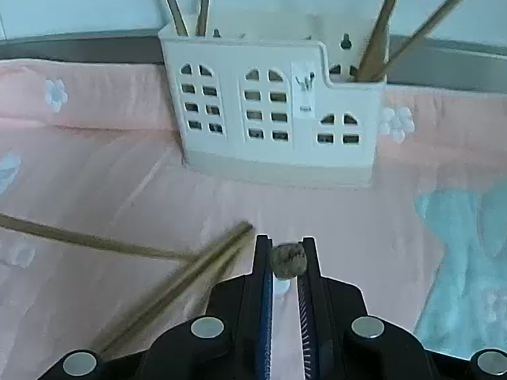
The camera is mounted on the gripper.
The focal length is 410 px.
### How wide must the gripper open to fit around the holder in cm?
18.7 cm

### what is distance of the holder to the camera
In cm, please.
34.4 cm

